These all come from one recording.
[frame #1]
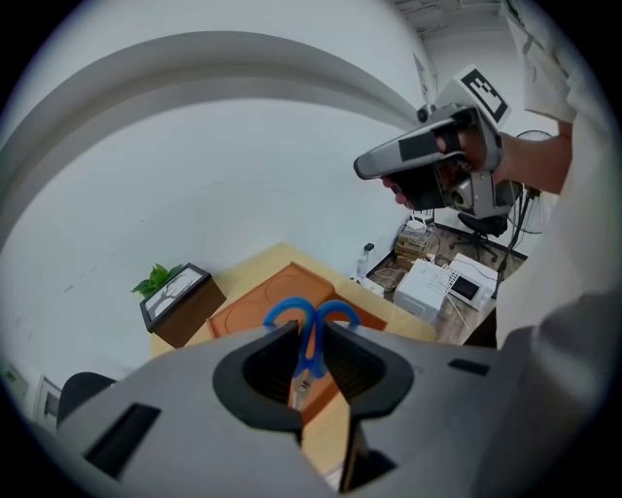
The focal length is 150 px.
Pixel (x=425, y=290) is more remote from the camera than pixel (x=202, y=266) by 395 millimetres.
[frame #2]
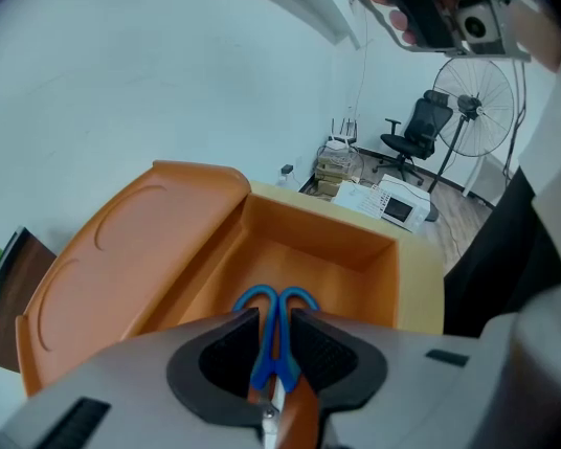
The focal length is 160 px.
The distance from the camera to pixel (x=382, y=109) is 1689 millimetres.
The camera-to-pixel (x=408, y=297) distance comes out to 128 millimetres.
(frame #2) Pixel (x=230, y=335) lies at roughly 63 millimetres from the camera.
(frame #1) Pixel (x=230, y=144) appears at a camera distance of 402 millimetres.
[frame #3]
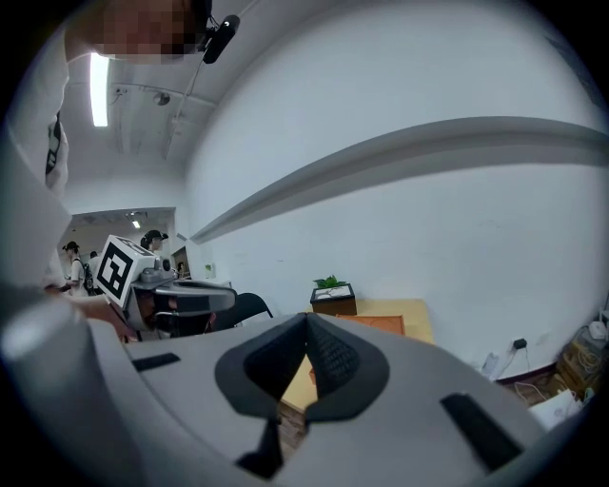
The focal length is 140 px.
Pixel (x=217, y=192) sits 1390 millimetres from the camera.
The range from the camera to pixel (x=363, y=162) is 685 millimetres.
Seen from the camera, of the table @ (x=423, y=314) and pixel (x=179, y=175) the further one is pixel (x=179, y=175).
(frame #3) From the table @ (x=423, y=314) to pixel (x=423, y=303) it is 93 millimetres.
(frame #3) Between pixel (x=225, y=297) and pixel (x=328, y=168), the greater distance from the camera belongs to pixel (x=328, y=168).
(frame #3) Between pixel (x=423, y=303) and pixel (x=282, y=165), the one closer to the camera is pixel (x=423, y=303).
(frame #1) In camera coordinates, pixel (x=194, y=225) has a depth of 423 millimetres.
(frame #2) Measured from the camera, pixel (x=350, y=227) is 116 millimetres away.
